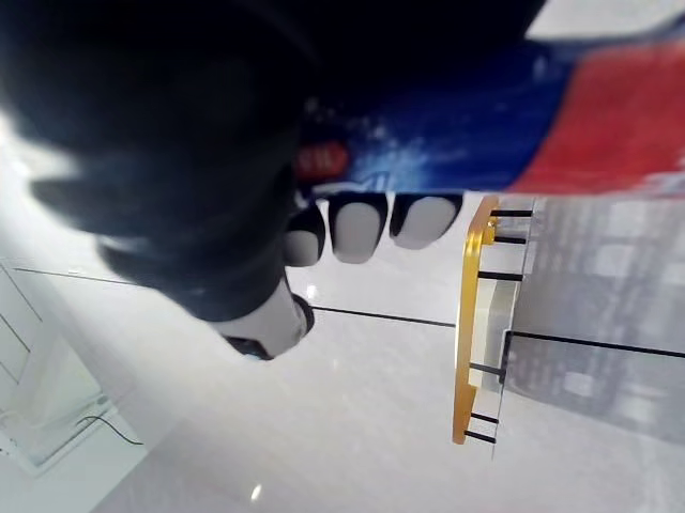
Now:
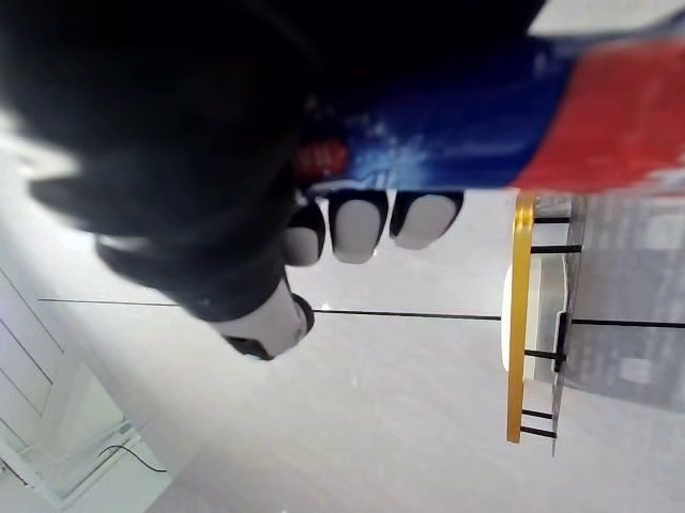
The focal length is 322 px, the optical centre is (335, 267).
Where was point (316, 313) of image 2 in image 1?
hidden
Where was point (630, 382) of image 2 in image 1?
[574, 394]
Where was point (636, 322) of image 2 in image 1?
[581, 340]
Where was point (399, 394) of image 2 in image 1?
[365, 388]
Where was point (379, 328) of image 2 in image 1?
[350, 326]
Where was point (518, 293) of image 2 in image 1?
[464, 313]
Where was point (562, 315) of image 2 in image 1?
[507, 333]
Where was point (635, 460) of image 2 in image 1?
[574, 464]
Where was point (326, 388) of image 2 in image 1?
[298, 377]
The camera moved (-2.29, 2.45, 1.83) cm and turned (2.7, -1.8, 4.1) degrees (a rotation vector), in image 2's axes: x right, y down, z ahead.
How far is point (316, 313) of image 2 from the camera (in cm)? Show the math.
Same point in image 1: hidden, so can't triangulate
Depth by eye ≈ 58.9 cm
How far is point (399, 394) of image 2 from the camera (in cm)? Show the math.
Same point in image 1: (365, 388)
Lens distortion: small
Without the rotation = (365, 388) rotated by (-2.7, 1.8, -4.1) degrees = (385, 403)
Parallax in x = 385 - 399 = -14 px
Pixels from centre = 385 - 335 = 50 px
Depth = (focal length · move right - pixels from centre · move ahead) / parallax = (322 · (-2.29) - 50 · 1.83) / (-14) = (-737.38 - 91.5) / (-14) = -828.88 / (-14) = 59.2 cm
